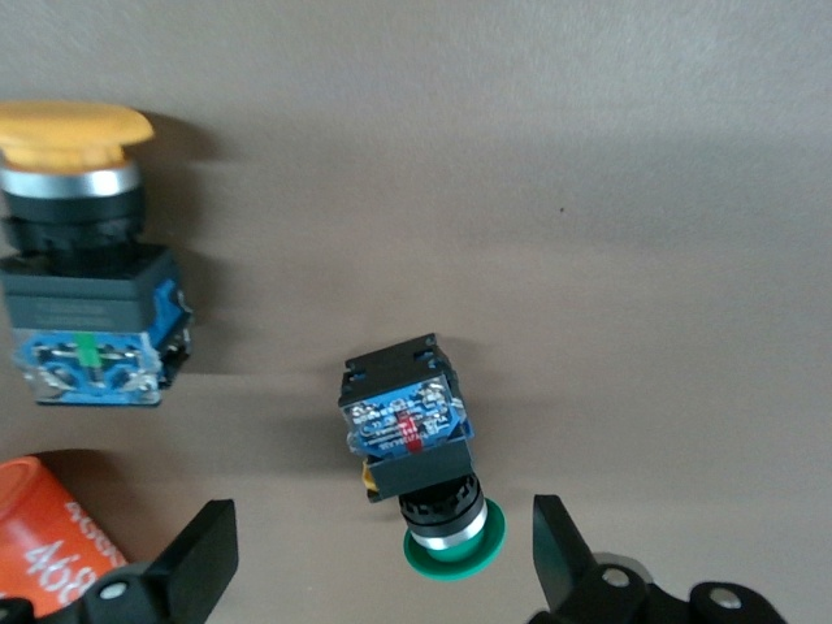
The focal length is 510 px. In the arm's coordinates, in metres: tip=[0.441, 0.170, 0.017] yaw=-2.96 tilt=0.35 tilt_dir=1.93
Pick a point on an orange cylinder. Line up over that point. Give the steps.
Orange cylinder: pixel (56, 553)
Spot straight below the gripper: (388, 506)
Offset right in the picture ≈ -0.108 m
Offset up in the picture ≈ -0.010 m
Picture right, in the arm's axes = (cos(yaw), sin(yaw)) = (cos(-2.96), sin(-2.96)) = (-0.984, -0.181)
Picture up, in the arm's axes = (-sin(yaw), cos(yaw)) = (0.181, -0.984)
Move = offset right × picture right + offset up × picture up = -0.108 × (-0.984, -0.181) + (-0.010) × (0.181, -0.984) = (0.104, 0.029) m
Goal = tip + move = (0.441, 0.170) + (0.104, 0.029) = (0.545, 0.199) m
Length of the move = √(0.104² + 0.029²) = 0.108 m
Lined up before the move (within 0.02 m)? 0.108 ≥ 0.02, so no
